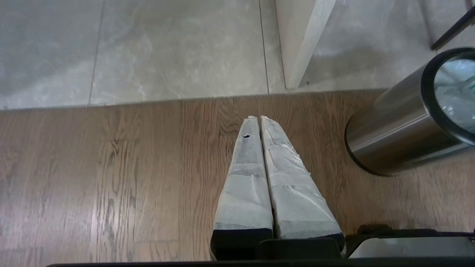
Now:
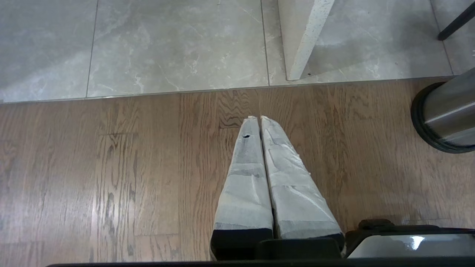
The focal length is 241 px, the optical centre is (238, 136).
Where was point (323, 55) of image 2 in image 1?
[321, 64]
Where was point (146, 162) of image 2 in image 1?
[146, 168]
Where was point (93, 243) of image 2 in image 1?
[93, 249]
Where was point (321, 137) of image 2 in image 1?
[319, 144]
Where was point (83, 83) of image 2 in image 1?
[86, 90]
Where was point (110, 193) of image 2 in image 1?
[110, 199]
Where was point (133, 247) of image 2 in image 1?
[132, 253]
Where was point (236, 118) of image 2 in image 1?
[236, 125]
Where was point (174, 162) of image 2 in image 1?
[175, 168]
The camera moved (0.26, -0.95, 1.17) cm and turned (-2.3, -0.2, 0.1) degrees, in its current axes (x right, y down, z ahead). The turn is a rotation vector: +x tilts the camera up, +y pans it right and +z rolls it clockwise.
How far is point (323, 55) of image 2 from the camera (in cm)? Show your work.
In image 1: (321, 64)
Lens distortion: small
Without the rotation = (321, 64) rotated by (2.3, 0.2, -0.1) degrees = (323, 53)
Disparity in y = 53 - 55 = -2 px, too small to triangulate
Estimated depth ~ 81.5 cm
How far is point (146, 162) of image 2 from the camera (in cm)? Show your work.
In image 1: (146, 168)
Lens distortion: small
Without the rotation = (146, 168) rotated by (2.3, 0.2, -0.1) degrees = (147, 158)
Disparity in y = 158 - 162 = -4 px, too small to triangulate
Estimated depth ~ 73.5 cm
